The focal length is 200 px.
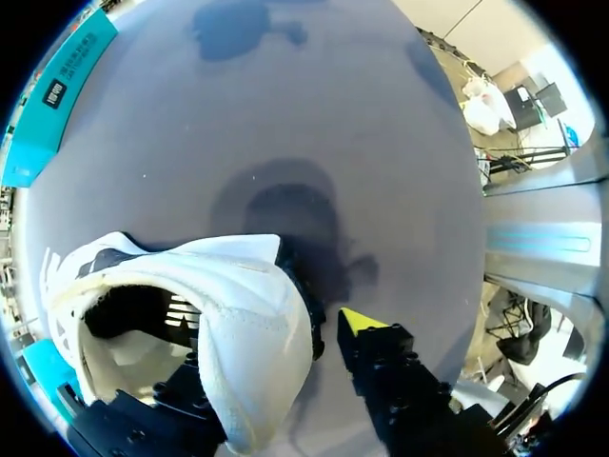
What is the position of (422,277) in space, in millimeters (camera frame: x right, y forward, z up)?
(110, 160, -41)

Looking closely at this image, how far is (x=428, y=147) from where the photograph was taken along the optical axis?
0.159 metres

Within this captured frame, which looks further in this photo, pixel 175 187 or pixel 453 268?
pixel 453 268

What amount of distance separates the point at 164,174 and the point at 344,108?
0.557 ft

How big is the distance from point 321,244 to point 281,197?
4.6 centimetres

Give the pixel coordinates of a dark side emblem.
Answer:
(109, 258)

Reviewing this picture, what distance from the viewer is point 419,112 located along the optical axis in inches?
6.23

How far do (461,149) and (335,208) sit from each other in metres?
0.178

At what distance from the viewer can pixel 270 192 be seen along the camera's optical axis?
148 mm

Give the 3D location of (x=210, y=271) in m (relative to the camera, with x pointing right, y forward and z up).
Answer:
(-0.037, 0.073, -0.015)

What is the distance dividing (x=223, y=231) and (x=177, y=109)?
13.3cm

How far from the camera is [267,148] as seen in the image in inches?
5.79

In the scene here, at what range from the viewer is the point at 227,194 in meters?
0.145

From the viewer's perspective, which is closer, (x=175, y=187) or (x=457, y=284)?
(x=175, y=187)

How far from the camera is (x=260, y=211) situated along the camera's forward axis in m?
0.148

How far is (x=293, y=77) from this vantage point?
0.483 feet

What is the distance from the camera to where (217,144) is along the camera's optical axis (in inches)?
5.65

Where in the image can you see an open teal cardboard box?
(56, 96)

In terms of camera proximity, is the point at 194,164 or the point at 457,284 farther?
the point at 457,284
